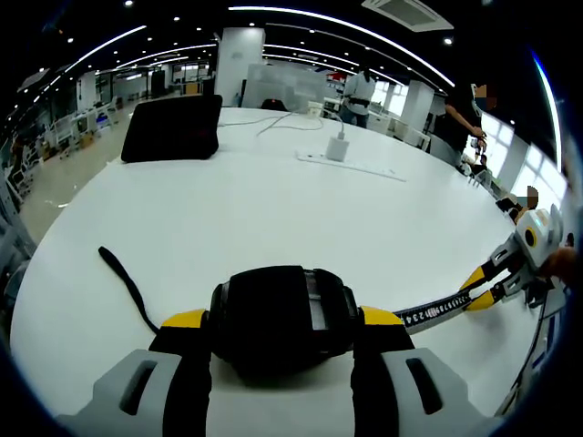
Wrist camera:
(1) the depth at the spot at pixel (230, 367)? [cm] Round it. Number only.
Solution: 11
(2) How far is it from the spot at pixel (400, 246) over to the spot at pixel (153, 299)? [cm] Round it. Number only.
Solution: 31
(3) For the log: distance between the spot at pixel (230, 367) and the spot at pixel (124, 236)? [cm] Round it. Number only.
Solution: 20
